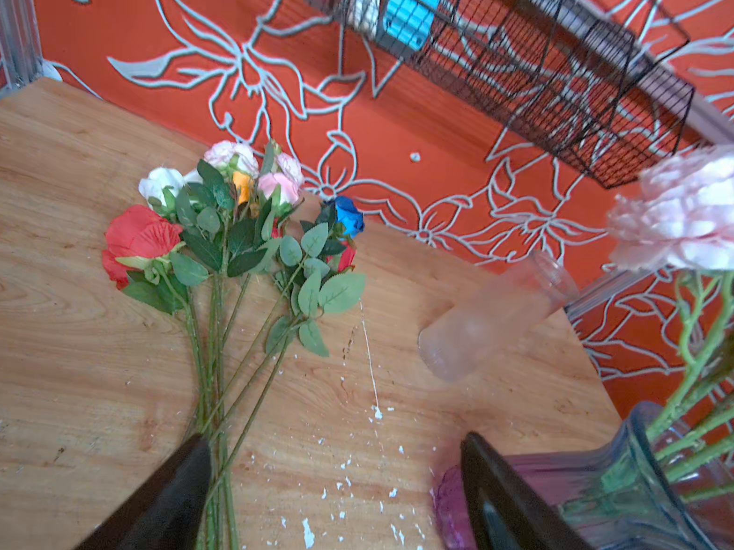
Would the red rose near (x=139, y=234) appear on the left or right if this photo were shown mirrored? Right.
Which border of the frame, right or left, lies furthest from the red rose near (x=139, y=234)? Right.
